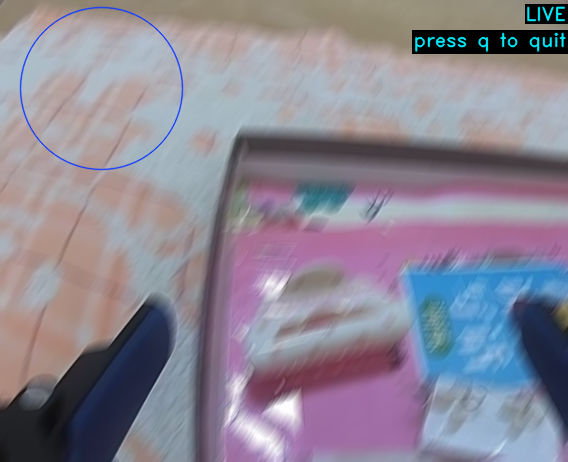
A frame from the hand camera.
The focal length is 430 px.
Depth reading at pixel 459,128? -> Approximately 35.4 cm
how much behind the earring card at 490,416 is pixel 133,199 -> Approximately 10.2 cm
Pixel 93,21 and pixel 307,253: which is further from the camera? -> Pixel 93,21
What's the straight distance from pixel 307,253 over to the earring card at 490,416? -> Approximately 13.2 cm
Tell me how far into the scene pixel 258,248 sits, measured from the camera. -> Approximately 24.4 cm
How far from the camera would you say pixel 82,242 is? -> Approximately 23.1 cm
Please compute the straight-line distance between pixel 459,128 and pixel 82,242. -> Approximately 31.7 cm
